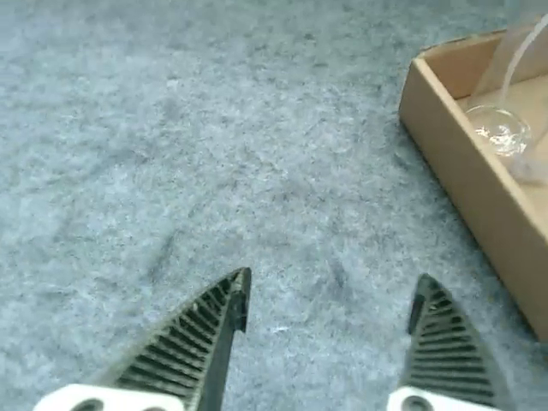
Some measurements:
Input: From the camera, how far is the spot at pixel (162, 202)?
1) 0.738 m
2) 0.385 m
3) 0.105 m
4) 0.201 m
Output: 4)
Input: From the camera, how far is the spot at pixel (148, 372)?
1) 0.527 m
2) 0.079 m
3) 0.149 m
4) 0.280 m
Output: 2)
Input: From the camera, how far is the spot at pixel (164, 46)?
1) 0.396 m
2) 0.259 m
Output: 2)
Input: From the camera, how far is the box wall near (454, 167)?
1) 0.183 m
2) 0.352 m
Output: 1)
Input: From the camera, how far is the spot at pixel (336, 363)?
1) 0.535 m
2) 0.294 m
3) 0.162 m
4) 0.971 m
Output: 3)
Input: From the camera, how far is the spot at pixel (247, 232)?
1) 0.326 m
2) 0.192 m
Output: 2)
